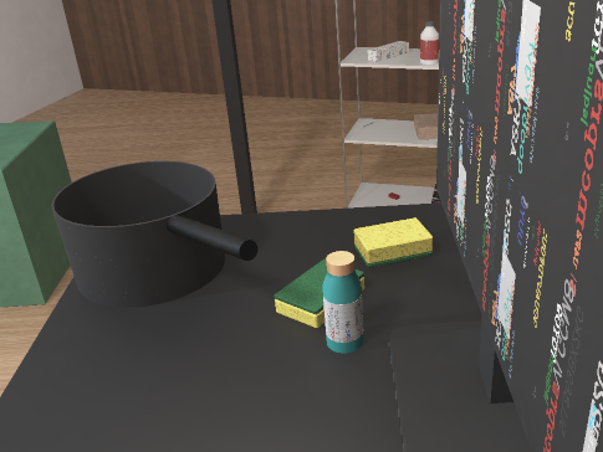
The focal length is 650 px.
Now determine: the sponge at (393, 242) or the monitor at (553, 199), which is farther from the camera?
The sponge.
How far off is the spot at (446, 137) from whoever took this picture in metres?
0.731 meters.
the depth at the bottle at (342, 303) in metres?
0.693 meters.
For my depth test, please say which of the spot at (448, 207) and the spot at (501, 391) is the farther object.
The spot at (448, 207).
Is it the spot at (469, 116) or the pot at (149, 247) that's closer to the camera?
The spot at (469, 116).
